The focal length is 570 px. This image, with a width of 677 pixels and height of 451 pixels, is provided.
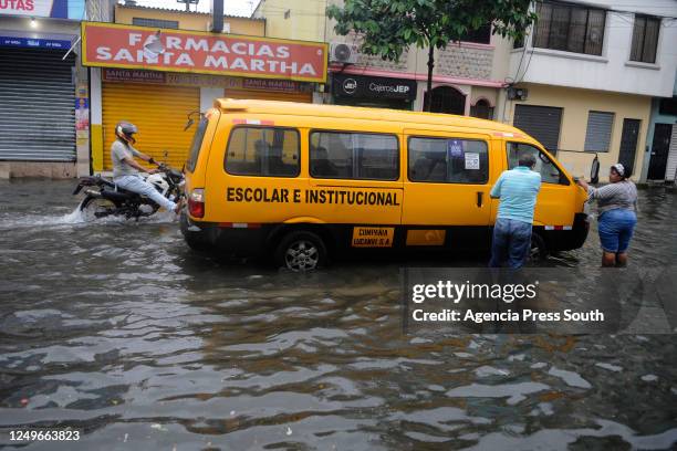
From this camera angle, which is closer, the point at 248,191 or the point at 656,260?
the point at 248,191

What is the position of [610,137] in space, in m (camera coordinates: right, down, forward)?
(9.76, -3.16, 20.64)

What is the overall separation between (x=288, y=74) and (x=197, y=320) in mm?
11304

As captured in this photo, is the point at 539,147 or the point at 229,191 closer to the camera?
the point at 229,191

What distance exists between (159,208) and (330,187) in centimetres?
400

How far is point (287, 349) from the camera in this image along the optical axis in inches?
192

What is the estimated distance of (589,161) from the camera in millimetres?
20219

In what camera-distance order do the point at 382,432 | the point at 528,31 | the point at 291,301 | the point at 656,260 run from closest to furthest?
the point at 382,432 < the point at 291,301 < the point at 656,260 < the point at 528,31

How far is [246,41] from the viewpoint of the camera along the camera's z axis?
15.2m

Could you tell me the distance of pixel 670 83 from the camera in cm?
2027

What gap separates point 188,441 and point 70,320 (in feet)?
7.95

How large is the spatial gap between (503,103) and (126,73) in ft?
37.9

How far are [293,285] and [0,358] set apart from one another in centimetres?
305

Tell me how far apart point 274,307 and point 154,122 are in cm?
1145

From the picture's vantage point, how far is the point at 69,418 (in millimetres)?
3629

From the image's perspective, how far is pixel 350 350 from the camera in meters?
4.95

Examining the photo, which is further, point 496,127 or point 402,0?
point 402,0

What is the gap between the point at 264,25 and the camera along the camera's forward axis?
22.6 metres

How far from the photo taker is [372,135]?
7094 millimetres

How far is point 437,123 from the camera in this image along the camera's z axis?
743 cm

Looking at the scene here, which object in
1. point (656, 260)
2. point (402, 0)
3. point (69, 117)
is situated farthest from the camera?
point (69, 117)

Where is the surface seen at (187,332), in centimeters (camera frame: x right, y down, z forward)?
(-135, 96, 514)

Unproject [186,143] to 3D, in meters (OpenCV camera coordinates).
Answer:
(-4.28, -2.32, 16.17)
